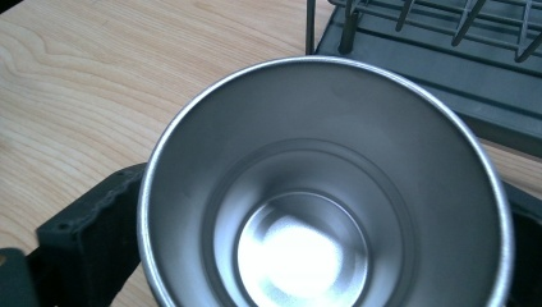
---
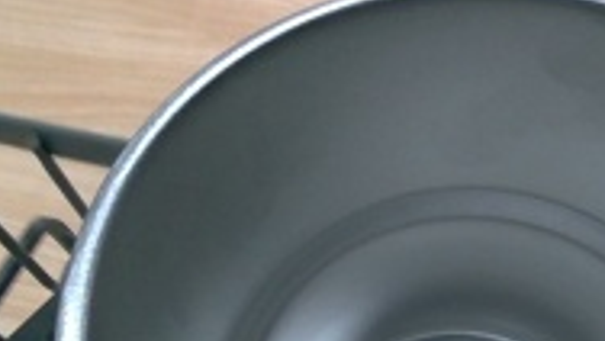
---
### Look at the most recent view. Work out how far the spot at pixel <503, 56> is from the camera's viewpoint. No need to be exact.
Measured from the camera, the spot at pixel <503, 56> is 8 cm away.

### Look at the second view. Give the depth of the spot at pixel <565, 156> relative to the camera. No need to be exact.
The range from the camera to the spot at pixel <565, 156> is 8 cm.

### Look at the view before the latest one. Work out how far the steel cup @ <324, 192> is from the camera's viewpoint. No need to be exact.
From the lens, the steel cup @ <324, 192> is about 10 cm away.

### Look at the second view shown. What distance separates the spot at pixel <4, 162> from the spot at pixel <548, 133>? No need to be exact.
The distance from the spot at pixel <4, 162> to the spot at pixel <548, 133> is 27 cm.

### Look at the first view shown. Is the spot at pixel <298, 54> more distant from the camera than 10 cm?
Yes.

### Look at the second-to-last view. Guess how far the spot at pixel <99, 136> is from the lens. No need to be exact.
From where the picture was taken, the spot at pixel <99, 136> is about 18 cm away.

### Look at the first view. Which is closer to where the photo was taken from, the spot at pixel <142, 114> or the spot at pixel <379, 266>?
Of the spot at pixel <379, 266> and the spot at pixel <142, 114>, the one nearer the lens is the spot at pixel <379, 266>.

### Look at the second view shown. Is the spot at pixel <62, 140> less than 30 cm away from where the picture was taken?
Yes.

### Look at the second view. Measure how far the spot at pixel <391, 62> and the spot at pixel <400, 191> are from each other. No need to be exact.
The 3D distance between the spot at pixel <391, 62> and the spot at pixel <400, 191> comes to 2 cm.

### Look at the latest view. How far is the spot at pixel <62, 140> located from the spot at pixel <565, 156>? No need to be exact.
Straight-line distance, the spot at pixel <62, 140> to the spot at pixel <565, 156>: 12 cm.

